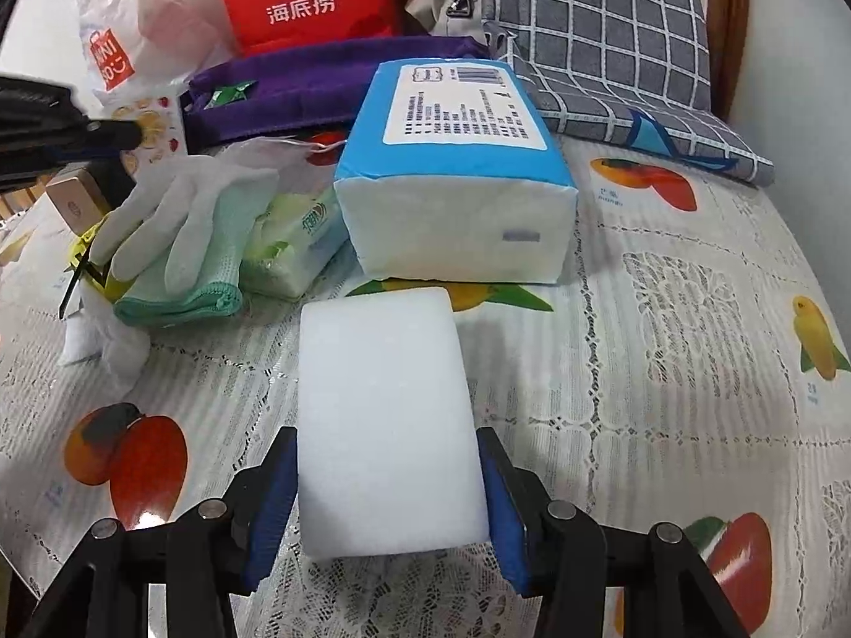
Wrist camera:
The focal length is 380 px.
> Imagine a barrier running down the left edge of the frame. Which would be nearer to it sideways, the blue tissue pack or the small green-and-white tissue packet near x=291, y=240?
The small green-and-white tissue packet
> Cropping in from just one edge, from which edge, top or bottom, would the blue tissue pack survive longer than the white sponge block near x=384, y=413?
Bottom
> If a robot asked for the rightmost of the small green-and-white tissue packet near x=291, y=240 and the blue tissue pack picked the small green-and-white tissue packet near x=291, y=240, did it make a mistake?
Yes
